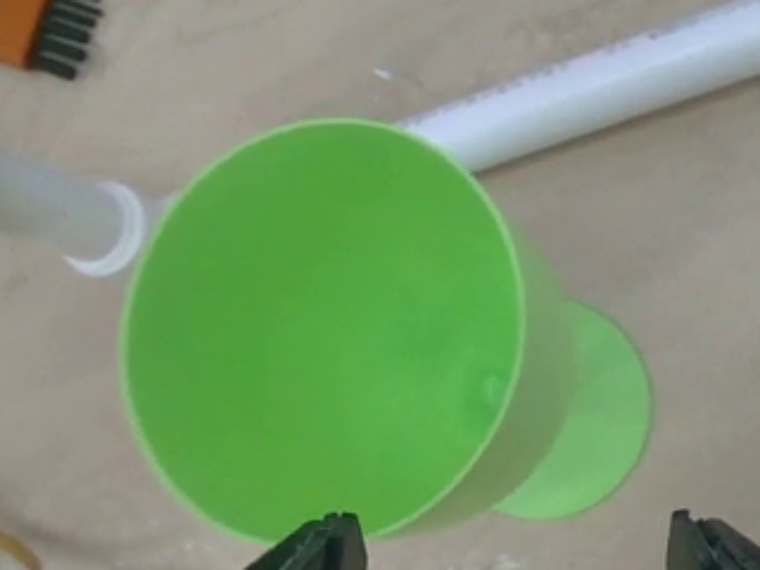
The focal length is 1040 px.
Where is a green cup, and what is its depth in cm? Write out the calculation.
Pixel: (338, 250)
Edge pixels: (374, 124), (392, 532)
Apparent size = √((392 − 374)² + (532 − 124)²) = 408 px
Real size ≈ 8.9 cm
Distance = focal length × real size ÷ apparent size = 1040 × 8.9 ÷ 408 = 22.7 cm
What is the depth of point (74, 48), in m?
0.425
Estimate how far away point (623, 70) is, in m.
0.333
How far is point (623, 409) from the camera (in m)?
0.339
